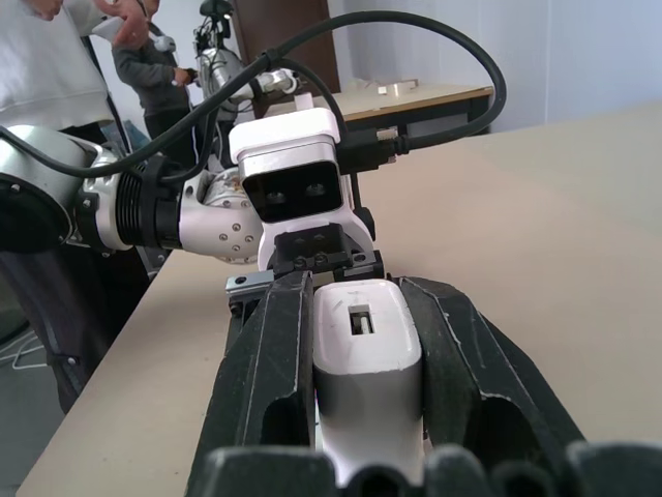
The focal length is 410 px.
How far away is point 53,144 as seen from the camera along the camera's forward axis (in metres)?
0.261

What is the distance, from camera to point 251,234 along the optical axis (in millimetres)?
277

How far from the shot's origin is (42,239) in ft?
0.852

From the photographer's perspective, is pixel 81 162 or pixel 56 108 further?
pixel 56 108

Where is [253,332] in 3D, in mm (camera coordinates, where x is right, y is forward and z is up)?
(-12, 70, -15)

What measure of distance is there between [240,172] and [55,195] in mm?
146

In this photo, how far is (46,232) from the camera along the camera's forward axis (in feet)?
0.841

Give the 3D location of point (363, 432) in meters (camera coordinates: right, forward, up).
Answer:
(0.008, 0.082, -0.037)

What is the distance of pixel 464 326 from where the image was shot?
70 mm

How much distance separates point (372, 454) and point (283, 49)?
19.7cm

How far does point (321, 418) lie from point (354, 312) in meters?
0.023

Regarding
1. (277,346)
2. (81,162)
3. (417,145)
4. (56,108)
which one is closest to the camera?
(277,346)

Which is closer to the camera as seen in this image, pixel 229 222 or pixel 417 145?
pixel 417 145

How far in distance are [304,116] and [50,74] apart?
1038mm

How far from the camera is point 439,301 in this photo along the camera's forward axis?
76mm

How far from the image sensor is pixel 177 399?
0.225 m

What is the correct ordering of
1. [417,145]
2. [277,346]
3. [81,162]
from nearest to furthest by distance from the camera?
[277,346]
[417,145]
[81,162]

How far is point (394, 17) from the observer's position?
0.727 ft

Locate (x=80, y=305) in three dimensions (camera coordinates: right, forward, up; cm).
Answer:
(-55.6, 91.8, -13.1)

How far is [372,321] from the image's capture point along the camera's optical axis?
0.086 meters

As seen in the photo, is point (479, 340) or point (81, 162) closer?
point (479, 340)

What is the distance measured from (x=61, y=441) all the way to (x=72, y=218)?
13.3 centimetres

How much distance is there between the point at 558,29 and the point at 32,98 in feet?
3.832
